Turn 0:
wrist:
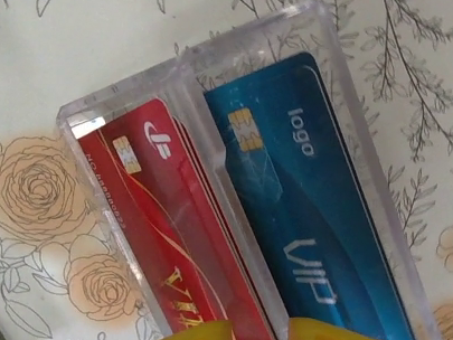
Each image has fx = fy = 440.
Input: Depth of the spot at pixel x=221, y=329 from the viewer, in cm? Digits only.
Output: 8.4
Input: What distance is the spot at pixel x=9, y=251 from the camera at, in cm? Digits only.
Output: 16.1
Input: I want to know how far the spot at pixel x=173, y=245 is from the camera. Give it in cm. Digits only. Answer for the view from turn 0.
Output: 13.0
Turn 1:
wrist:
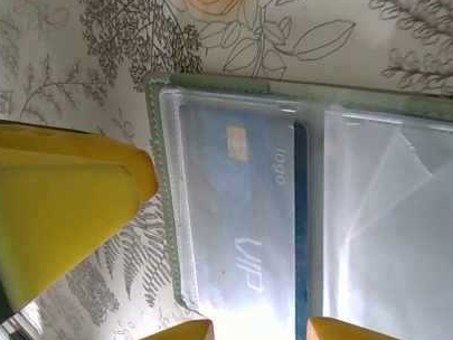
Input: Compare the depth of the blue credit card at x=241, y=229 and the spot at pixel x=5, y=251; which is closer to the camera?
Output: spot at pixel x=5, y=251
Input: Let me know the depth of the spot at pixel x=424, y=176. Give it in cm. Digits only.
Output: 10.6
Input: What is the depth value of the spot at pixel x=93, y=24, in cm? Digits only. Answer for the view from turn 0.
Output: 14.9
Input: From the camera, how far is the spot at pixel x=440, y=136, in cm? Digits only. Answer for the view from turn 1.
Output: 10.0
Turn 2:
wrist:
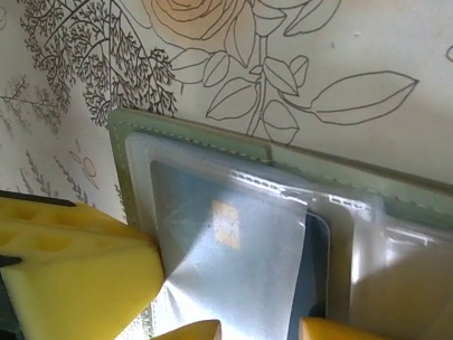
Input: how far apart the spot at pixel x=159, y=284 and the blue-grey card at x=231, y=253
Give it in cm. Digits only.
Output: 3.4
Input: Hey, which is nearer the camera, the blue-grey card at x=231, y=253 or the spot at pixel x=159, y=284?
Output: blue-grey card at x=231, y=253
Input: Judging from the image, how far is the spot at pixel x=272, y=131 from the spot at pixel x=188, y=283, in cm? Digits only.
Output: 5.4
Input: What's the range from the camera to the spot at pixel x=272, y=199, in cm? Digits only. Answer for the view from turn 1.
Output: 14.6
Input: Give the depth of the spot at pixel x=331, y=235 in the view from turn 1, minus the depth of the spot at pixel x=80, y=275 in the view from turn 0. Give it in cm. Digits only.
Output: -3.2
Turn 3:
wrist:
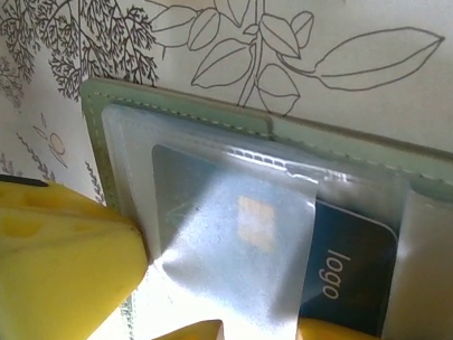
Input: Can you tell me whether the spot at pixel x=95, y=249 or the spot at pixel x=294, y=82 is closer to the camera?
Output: spot at pixel x=294, y=82
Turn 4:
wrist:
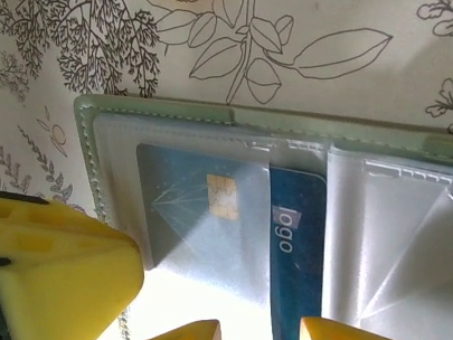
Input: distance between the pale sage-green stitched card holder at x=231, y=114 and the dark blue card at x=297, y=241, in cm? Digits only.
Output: 3.3
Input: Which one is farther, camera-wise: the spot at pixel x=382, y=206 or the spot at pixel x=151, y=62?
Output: spot at pixel x=151, y=62
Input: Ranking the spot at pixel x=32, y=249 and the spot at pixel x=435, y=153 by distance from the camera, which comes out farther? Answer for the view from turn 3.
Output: spot at pixel x=32, y=249
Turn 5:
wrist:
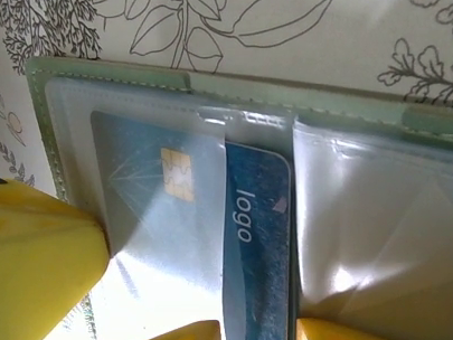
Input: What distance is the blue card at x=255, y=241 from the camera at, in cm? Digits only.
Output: 8.9
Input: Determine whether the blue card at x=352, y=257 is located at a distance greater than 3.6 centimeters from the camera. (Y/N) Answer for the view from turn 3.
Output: Y
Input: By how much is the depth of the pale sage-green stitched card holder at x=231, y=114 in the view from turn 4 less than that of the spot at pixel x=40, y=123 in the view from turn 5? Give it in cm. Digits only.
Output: 3.3
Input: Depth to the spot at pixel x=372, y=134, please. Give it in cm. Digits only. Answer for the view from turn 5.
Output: 6.7
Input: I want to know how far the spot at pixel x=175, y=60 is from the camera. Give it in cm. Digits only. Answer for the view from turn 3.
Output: 9.3
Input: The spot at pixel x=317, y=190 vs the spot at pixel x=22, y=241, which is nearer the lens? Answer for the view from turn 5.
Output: spot at pixel x=317, y=190
